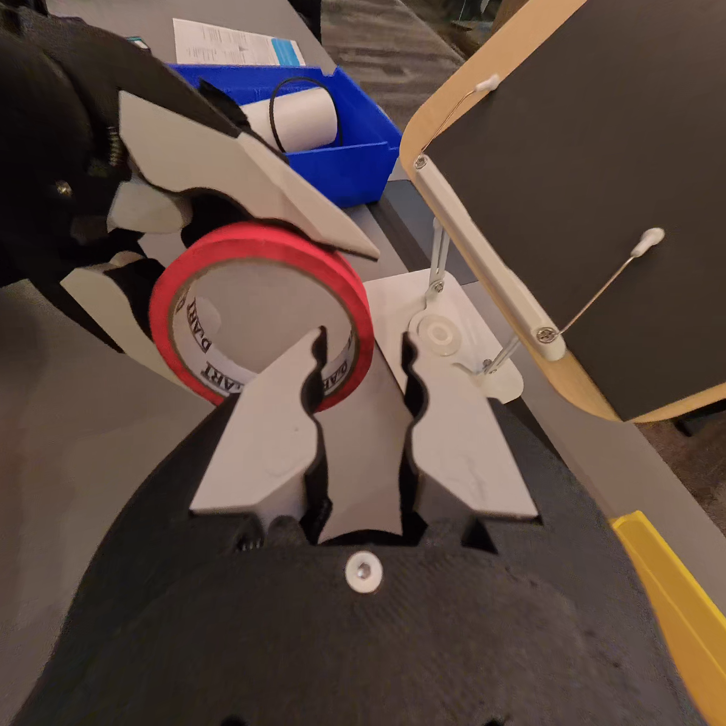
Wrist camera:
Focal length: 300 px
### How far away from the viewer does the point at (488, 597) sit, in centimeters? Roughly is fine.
About 5 cm from the camera.

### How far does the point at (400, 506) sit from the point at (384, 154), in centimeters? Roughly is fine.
46 cm or so.

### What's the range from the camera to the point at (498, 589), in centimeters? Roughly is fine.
It's roughly 5 cm from the lens.

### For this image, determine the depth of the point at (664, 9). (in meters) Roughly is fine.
0.21 m or so.

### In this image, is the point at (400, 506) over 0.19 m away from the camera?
Yep

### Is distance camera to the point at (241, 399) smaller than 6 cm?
Nope

